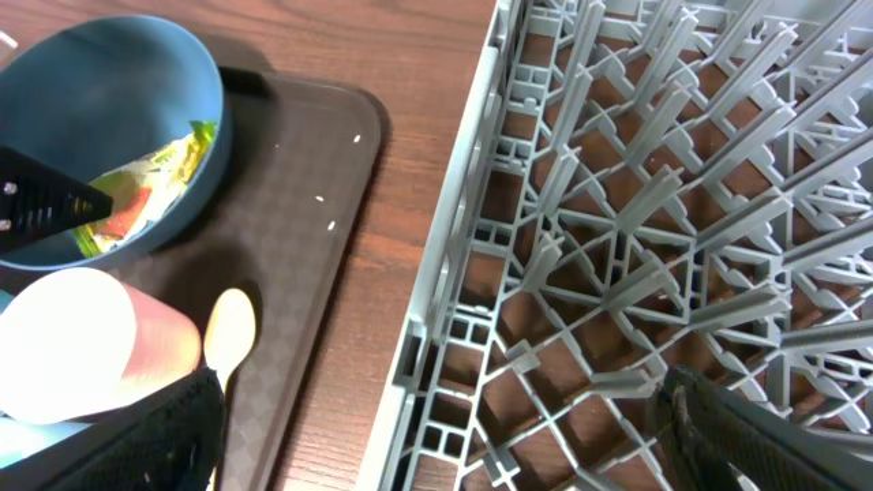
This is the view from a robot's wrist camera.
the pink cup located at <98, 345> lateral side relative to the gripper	left
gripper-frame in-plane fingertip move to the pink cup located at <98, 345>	6.6 inches left, 2.6 inches down
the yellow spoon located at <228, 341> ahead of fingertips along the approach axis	6.5 inches
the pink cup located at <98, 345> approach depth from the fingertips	4.2 inches
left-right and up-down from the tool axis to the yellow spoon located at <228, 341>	5.4 inches left, 4.3 inches down
